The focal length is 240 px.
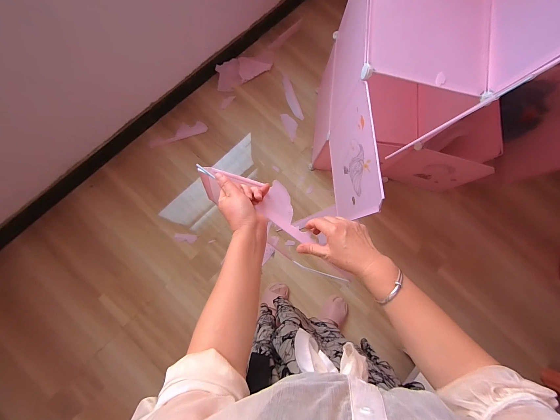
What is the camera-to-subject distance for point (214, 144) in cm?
132.3

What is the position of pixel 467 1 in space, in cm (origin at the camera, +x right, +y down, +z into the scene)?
(54.2, -60.3, 70.4)

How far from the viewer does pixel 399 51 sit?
84.5 centimetres

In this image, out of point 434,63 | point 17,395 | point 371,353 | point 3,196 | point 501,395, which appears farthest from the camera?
point 17,395

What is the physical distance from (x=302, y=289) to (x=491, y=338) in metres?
0.990

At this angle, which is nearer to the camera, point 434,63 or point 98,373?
point 434,63

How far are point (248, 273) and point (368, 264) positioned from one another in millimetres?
165

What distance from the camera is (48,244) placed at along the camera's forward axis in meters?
1.100

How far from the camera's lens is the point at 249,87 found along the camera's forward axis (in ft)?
4.524

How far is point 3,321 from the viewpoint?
41.19 inches

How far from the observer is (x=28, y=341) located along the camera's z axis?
1045mm

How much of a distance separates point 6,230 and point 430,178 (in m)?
1.885

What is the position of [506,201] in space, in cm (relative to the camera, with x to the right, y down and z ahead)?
(134.8, -4.8, 144.6)

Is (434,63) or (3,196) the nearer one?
(434,63)

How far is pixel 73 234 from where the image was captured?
1122 millimetres

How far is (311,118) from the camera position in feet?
4.506

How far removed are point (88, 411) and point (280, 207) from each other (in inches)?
51.98

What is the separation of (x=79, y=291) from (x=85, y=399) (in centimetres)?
44.6

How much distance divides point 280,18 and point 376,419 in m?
1.848

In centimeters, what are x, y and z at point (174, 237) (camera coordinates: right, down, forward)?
(-50.8, 13.1, 116.4)

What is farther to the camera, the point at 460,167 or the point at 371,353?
the point at 460,167

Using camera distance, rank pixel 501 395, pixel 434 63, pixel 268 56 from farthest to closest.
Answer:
pixel 268 56, pixel 434 63, pixel 501 395

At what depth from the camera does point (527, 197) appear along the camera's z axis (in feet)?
4.499
